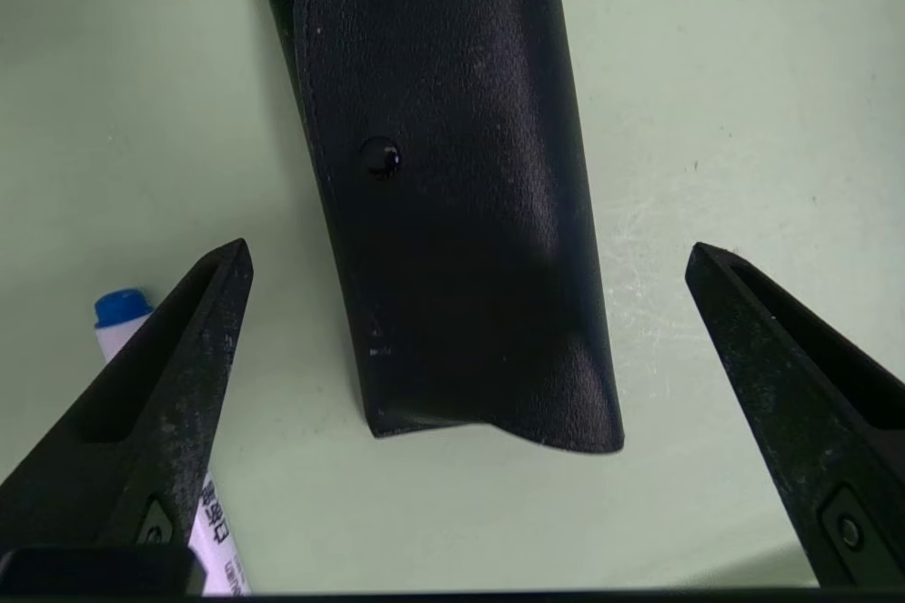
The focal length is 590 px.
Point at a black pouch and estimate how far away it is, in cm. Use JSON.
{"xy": [421, 31], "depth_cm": 13.2}
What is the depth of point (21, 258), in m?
0.169
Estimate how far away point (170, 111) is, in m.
0.166
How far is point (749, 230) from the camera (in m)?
0.184
